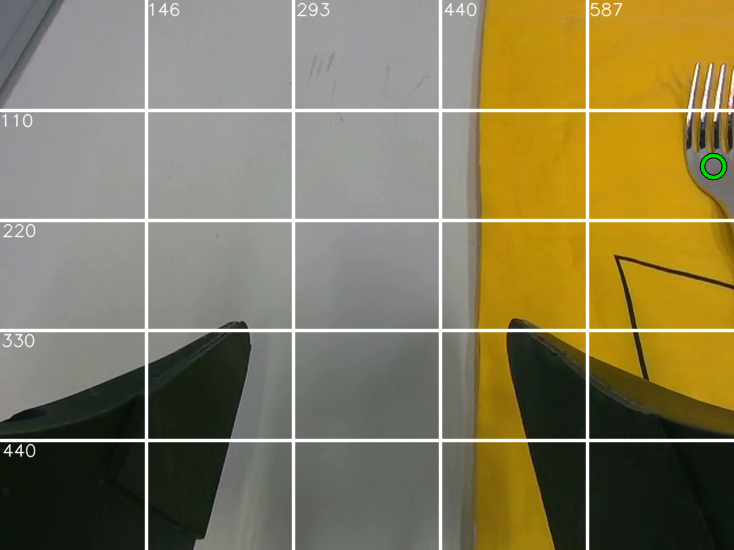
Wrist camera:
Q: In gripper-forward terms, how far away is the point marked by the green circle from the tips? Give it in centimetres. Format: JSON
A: {"value_cm": 9.6}
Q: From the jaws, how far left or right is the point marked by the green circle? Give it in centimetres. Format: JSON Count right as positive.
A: {"right_cm": 16.0}
